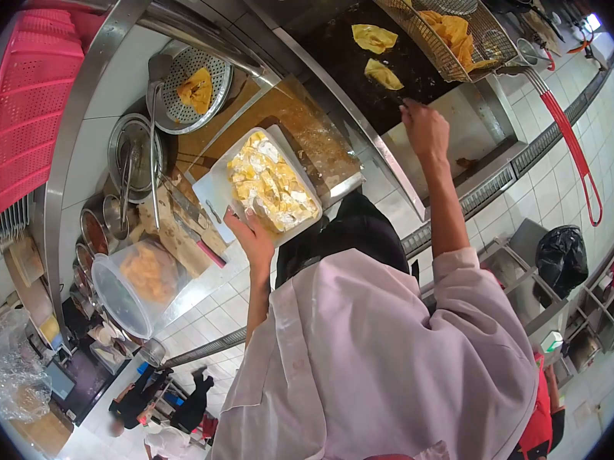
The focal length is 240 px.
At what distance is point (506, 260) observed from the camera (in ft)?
3.858

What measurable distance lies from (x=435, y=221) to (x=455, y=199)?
57 millimetres

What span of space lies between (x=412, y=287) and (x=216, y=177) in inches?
18.28

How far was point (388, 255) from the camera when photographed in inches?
19.04

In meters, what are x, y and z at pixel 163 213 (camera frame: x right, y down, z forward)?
(-0.447, -0.051, 0.637)

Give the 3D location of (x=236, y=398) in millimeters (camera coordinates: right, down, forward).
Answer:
(-91, 218, 237)

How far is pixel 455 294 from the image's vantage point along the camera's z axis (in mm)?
280

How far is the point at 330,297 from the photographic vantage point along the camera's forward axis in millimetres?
290

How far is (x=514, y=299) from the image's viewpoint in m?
0.927

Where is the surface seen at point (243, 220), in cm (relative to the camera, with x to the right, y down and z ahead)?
(-14.6, -2.3, 53.3)

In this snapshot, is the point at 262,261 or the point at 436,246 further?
the point at 262,261

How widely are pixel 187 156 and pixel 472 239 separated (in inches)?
66.38

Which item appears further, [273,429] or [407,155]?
[407,155]

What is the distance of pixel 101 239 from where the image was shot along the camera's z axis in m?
0.671

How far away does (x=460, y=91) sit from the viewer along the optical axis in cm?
46.0

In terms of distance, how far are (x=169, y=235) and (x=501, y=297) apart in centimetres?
81.9

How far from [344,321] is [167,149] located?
24.50 inches

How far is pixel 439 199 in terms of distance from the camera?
1.218ft

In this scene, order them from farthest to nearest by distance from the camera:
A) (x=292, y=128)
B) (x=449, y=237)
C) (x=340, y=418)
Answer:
1. (x=292, y=128)
2. (x=449, y=237)
3. (x=340, y=418)

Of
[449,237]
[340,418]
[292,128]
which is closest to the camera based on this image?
[340,418]

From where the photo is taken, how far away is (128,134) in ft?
1.717

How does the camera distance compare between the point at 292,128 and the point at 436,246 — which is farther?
the point at 292,128

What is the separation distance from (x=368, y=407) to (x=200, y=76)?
65.1cm
